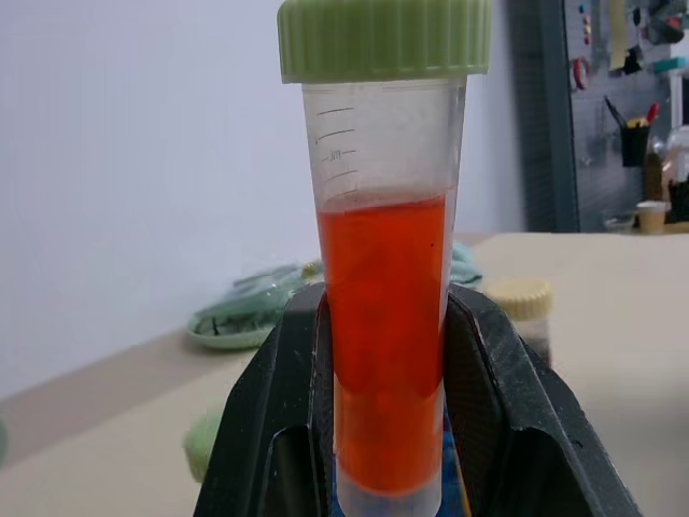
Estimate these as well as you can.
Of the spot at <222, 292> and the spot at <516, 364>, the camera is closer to the spot at <516, 364>.
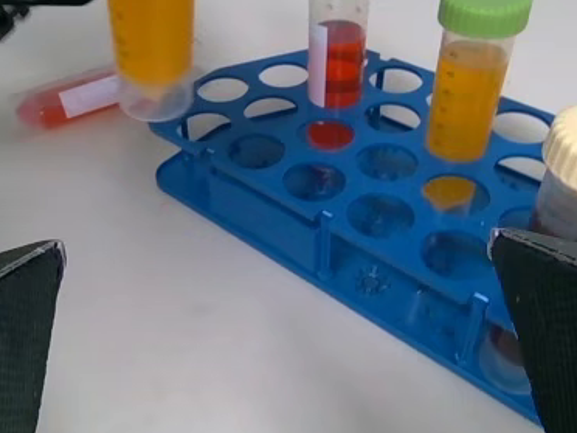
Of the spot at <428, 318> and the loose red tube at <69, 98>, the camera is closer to the spot at <428, 318>.
